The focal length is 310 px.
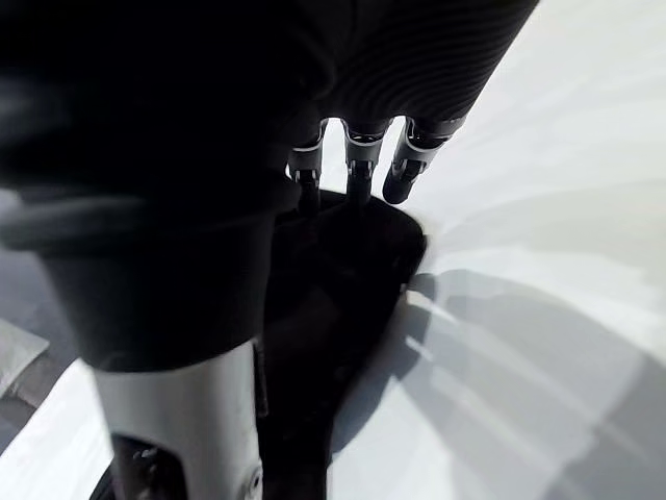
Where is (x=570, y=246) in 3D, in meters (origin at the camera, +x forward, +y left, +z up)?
(0.146, -0.115, 0.007)

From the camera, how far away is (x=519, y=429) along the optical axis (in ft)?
0.395

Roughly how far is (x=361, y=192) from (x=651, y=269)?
13.1 cm

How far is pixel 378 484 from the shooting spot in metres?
0.147

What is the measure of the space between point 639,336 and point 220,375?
144 millimetres

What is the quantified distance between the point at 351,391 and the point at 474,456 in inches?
3.29

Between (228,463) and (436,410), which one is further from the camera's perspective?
(436,410)

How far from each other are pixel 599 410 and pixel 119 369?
0.148 metres

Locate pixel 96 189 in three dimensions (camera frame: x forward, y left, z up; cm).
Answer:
(4.5, 3.3, 1.0)

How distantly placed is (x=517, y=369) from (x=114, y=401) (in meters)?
0.143

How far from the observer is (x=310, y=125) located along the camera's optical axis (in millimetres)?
62

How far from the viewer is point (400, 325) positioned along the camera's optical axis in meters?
0.200

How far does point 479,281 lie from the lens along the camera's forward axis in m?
0.175

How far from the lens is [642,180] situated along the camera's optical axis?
0.451ft

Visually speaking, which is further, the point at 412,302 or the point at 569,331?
the point at 412,302

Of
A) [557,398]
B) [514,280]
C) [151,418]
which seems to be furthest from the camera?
[514,280]

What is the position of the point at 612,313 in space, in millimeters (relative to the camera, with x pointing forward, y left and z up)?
(121, -111, -20)

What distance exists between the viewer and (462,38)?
0.222 ft

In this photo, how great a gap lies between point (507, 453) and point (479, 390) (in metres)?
0.026

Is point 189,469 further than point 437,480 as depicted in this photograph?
No

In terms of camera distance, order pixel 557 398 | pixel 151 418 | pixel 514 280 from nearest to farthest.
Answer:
pixel 151 418, pixel 557 398, pixel 514 280

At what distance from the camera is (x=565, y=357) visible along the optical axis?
12.3 cm

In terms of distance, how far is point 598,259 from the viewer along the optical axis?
13.4 cm
